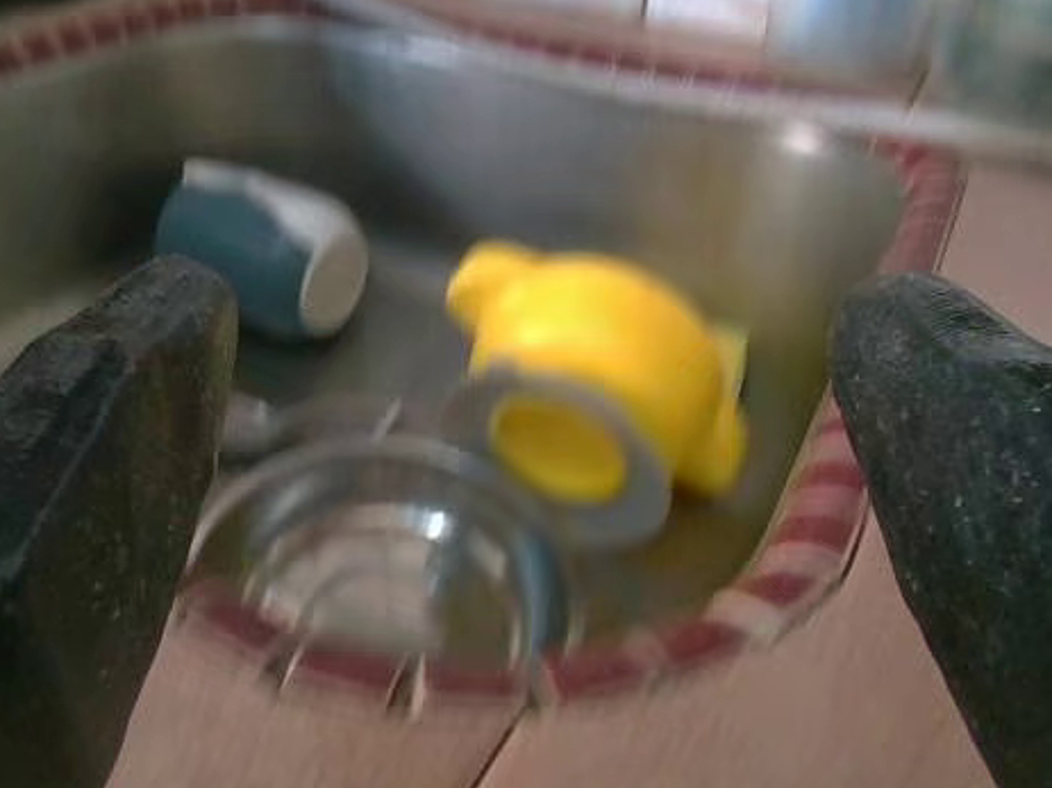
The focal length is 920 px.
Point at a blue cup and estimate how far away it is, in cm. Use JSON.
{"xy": [289, 248], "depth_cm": 46.4}
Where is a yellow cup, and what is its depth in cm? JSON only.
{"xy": [591, 321], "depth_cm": 35.3}
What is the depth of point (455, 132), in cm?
48.8
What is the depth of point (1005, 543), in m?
0.069
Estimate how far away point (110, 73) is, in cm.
48.2
